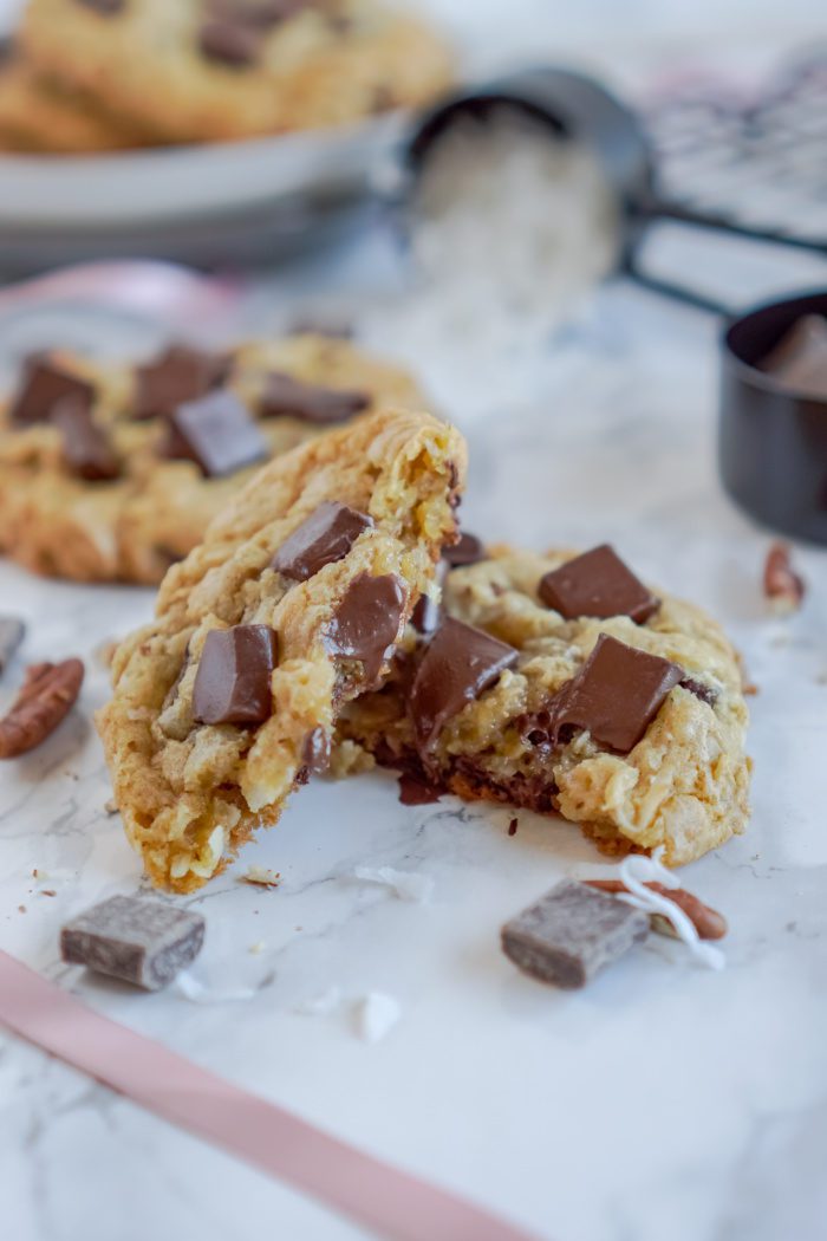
[request] Depth reading at the cookie half at x=273, y=636?
[reply] 27.8 centimetres
[request] Between the cookie half at x=273, y=636 and the pecan half at x=682, y=900, what's the distance?
[reply] 6.1 centimetres
[request] Measure how far the spot at x=332, y=991 and the chocolate chunk at x=572, y=935 are from each other.
[reply] 3.0 centimetres
